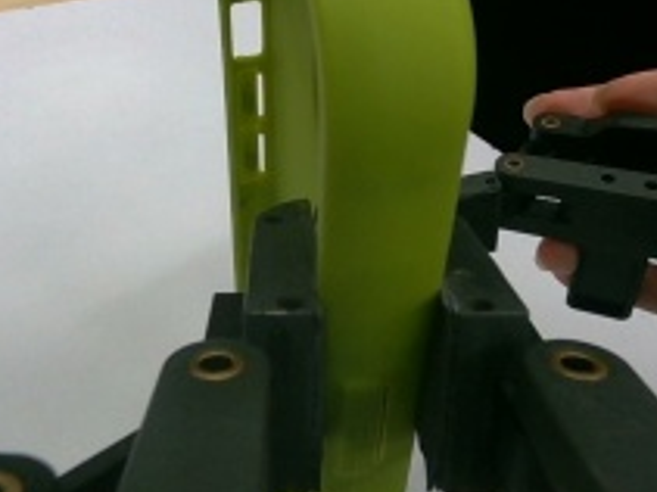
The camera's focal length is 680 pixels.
| measured depth of the case at pixel (347, 147) | 7 cm |
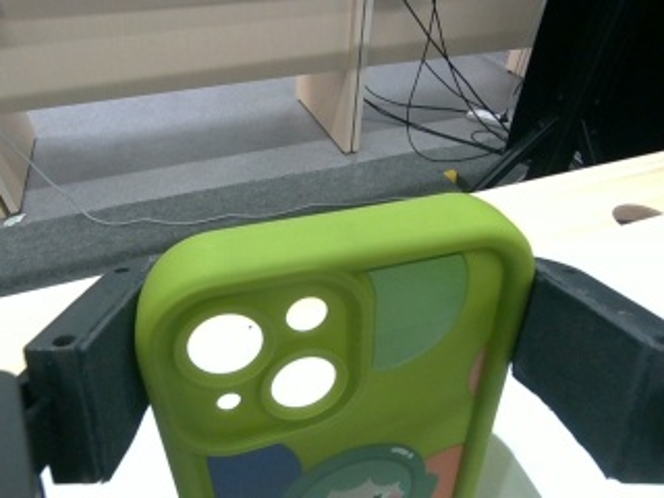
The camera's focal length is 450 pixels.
| measured depth of the green phone case at pixel (335, 353) | 8 cm |
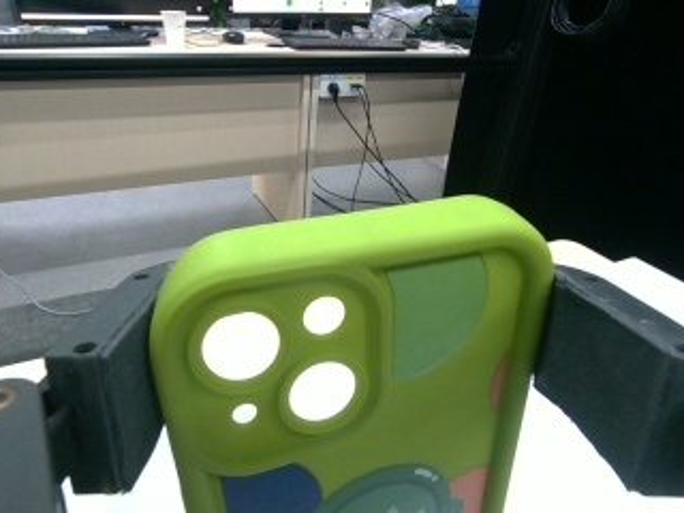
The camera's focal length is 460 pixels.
| measured depth of the phone case at pixel (353, 362) | 8 cm |
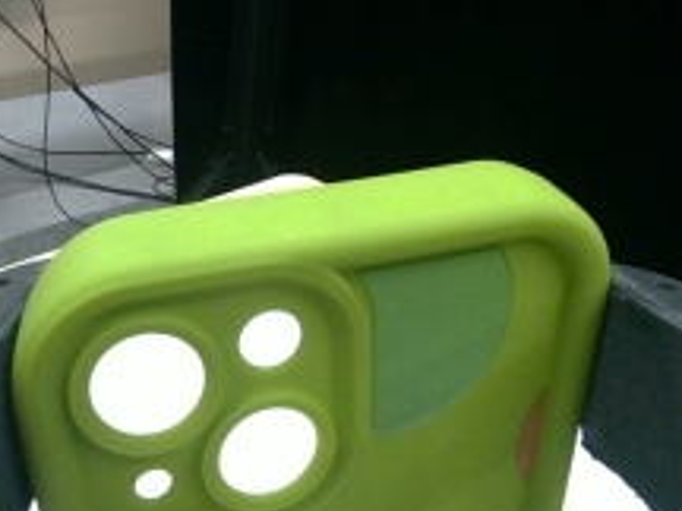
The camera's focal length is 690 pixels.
| measured depth of the green phone case at pixel (323, 395) | 8 cm |
